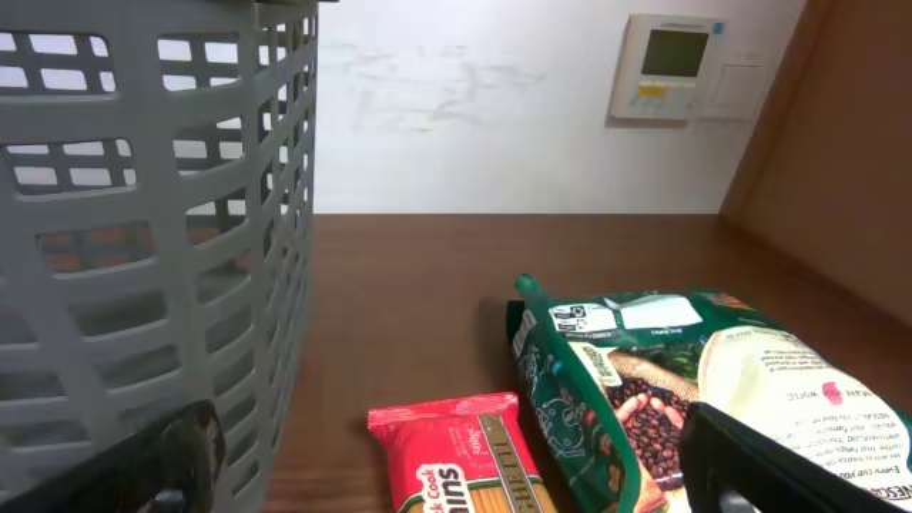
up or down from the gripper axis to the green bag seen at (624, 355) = down
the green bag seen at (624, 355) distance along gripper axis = 17.7 cm
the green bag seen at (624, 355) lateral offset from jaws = 11.2 cm to the right
